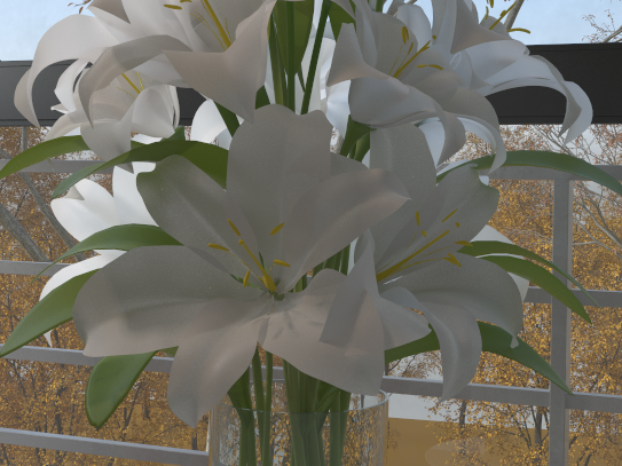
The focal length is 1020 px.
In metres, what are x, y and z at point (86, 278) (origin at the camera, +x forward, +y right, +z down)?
(0.70, -0.15, 0.03)

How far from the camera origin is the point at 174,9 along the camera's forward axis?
71 centimetres

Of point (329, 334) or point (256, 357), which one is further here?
point (256, 357)

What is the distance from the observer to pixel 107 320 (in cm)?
64

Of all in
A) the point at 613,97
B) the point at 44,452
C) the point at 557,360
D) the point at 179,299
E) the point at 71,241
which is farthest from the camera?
the point at 44,452

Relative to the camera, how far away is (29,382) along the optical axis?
37.5m

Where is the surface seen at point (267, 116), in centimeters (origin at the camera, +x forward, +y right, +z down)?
(67, -3, -8)

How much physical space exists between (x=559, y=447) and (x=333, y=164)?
434 centimetres

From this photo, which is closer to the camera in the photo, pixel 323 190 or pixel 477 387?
pixel 323 190

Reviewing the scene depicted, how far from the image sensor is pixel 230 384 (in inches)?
23.9

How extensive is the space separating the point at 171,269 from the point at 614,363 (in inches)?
2090

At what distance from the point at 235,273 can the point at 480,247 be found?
20 cm

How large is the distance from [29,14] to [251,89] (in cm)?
340

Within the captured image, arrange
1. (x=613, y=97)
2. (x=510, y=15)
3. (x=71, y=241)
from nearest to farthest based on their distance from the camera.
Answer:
(x=613, y=97) → (x=510, y=15) → (x=71, y=241)

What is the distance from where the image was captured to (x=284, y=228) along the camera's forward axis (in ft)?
2.26

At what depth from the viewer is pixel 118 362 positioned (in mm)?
707

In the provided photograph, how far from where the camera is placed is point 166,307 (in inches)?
25.6

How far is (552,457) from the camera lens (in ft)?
15.4

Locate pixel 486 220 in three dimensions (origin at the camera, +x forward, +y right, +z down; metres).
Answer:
(0.74, 0.13, -0.01)

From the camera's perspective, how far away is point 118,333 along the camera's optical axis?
63 cm

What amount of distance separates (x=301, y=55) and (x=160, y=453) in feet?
16.8

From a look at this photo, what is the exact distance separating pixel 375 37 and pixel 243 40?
119 mm
